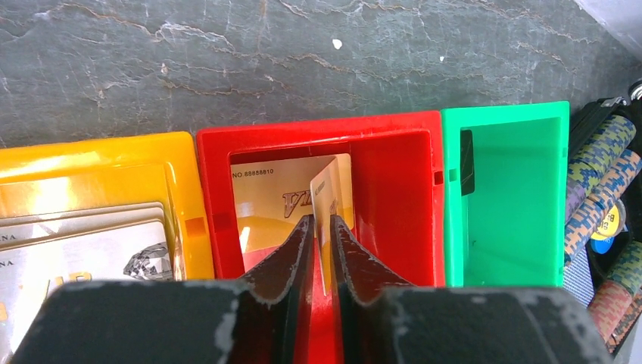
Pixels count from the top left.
Input: To make the centring error on the green bin @ (502, 220) worse, should the camera be rotated right or left?
Output: Left
Input: In image coordinates where y increases downward, which object has the smaller y value: the gold VIP card @ (270, 183) or the silver card @ (121, 253)?
Output: The gold VIP card
Input: A graduated filter darkens the photo progressively toward its top edge. Which of the gold VIP card @ (270, 183) or the silver card @ (121, 253) gets darkened more?
Output: The gold VIP card
Input: A hand reaching in from which edge of the photo is more likely to knock the silver card @ (121, 253), right or left?
Output: Left
